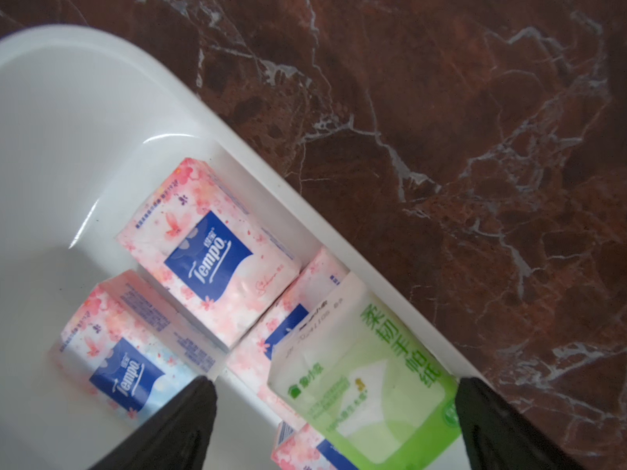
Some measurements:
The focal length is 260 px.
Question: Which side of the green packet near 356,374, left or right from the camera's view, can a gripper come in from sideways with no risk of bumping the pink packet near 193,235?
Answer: right

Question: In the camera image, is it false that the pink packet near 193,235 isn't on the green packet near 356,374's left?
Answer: yes

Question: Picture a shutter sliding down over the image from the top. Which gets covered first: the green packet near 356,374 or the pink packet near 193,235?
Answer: the pink packet

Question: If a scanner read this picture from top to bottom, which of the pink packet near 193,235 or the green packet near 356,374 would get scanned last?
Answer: the green packet

